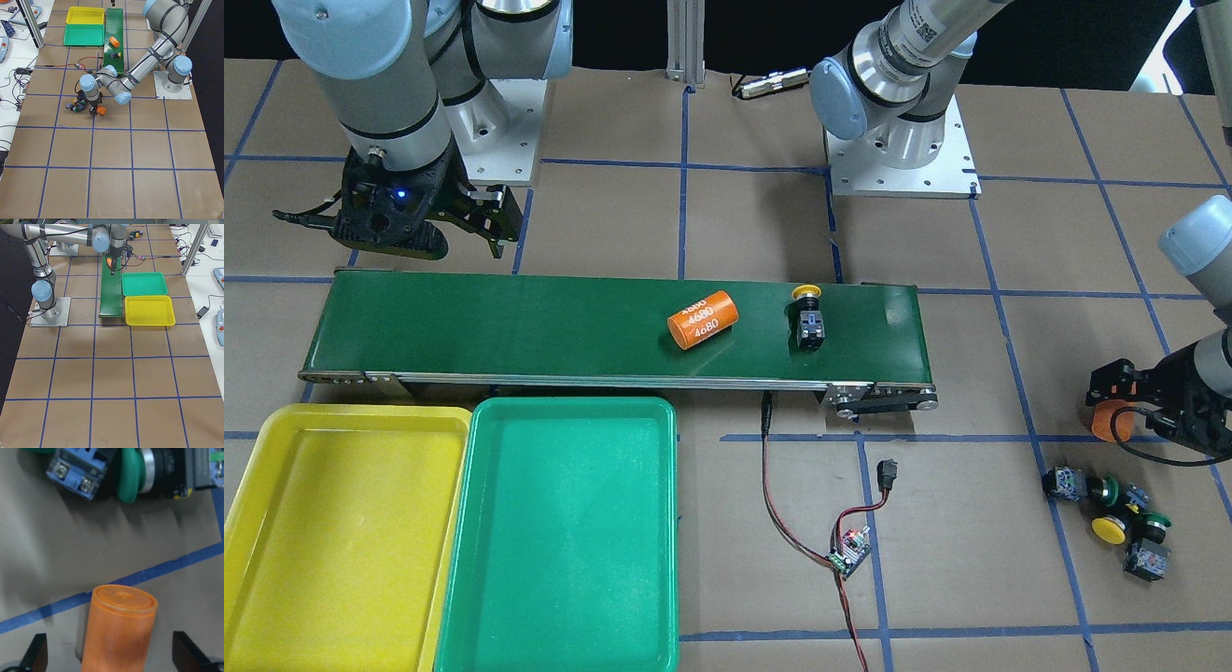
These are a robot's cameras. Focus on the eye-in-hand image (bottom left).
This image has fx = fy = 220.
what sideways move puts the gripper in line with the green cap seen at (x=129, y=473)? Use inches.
Around 0.4 inches to the right.
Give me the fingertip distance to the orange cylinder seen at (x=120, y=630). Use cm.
About 2.7 centimeters.
